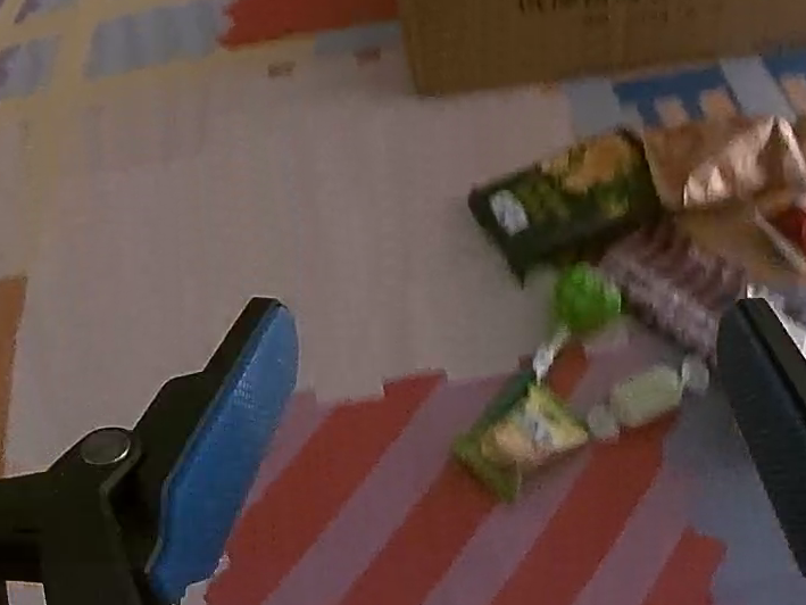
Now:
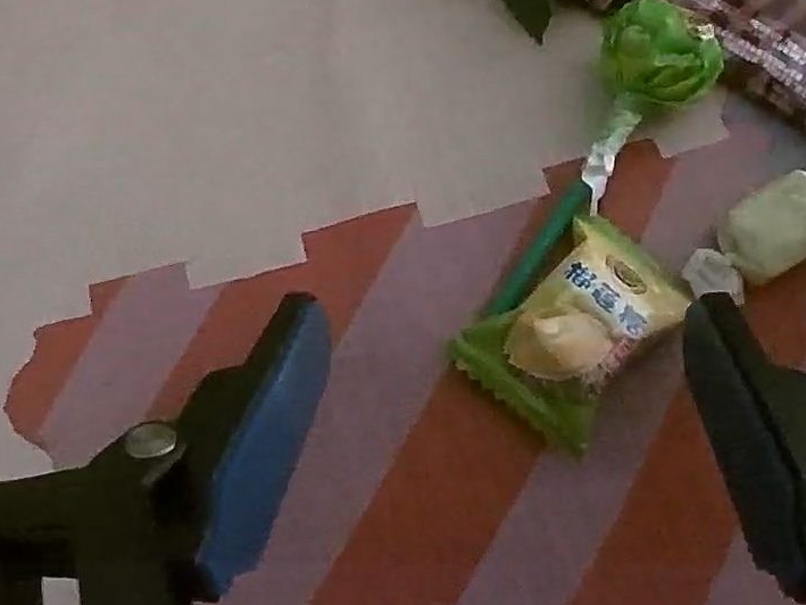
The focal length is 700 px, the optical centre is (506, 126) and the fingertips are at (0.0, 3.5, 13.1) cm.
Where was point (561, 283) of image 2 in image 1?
[512, 417]
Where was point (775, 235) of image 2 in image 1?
[641, 403]
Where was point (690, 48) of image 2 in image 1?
[598, 297]
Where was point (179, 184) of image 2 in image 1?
[311, 349]
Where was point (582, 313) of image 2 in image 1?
[520, 433]
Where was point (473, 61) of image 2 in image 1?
[484, 293]
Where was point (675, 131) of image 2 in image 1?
[595, 340]
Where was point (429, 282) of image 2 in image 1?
[447, 412]
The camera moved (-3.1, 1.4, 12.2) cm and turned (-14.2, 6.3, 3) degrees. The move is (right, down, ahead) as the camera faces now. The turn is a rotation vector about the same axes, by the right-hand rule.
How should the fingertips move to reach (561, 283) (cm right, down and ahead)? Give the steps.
Same point in image 1: (512, 417)
Lens distortion: significant, but it mostly cancels in the depth
Corrected for the turn = (512, 417) rotated by (14.2, -6.3, -3) degrees = (447, 231)
Disparity in x = 447 - 561 = -114 px
Pixels from centre = 447 - 506 = -59 px
Depth = (focal length * move right - pixels from centre * move ahead) / disparity = (700 * (-3.1) - (-59) * 12.2) / (-114) = (-2170 - (-719.8)) / (-114) = -1450.2 / (-114) = 12.7 cm
Right of the camera = (x - centre x) * depth / focal length = (561 - 506) * 12.7 / 700 = 1.0 cm
Down from the camera = (y - centre y) * depth / focal length = (283 - 126) * 12.7 / 700 = 2.8 cm
Offset = (right, down, depth) - fingertips = (1.0, 2.8, 12.7) - (0.0, 3.5, 13.1) = (1.0, -0.7, -0.4) cm
Is that point where the fingertips would close? yes
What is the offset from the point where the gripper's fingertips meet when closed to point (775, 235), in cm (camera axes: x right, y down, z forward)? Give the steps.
Same point in image 1: (641, 403)
Lens distortion: significant, but it mostly cancels in the depth
Corrected for the turn = (641, 403) rotated by (14.2, -6.3, -3) degrees = (565, 209)
Disparity in x = 565 - 775 = -210 px
Pixels from centre = 565 - 506 = 59 px
Depth = (focal length * move right - pixels from centre * move ahead) / disparity = (700 * (-3.1) - 59 * 12.2) / (-210) = (-2170 - 719.8) / (-210) = -2889.8 / (-210) = 13.8 cm
Right of the camera: about 5.6 cm
Down from the camera: about 2.3 cm
Offset = (right, down, depth) - fingertips = (5.6, 2.3, 13.8) - (0.0, 3.5, 13.1) = (5.6, -1.2, 0.7) cm
Is that point where the fingertips would close? no
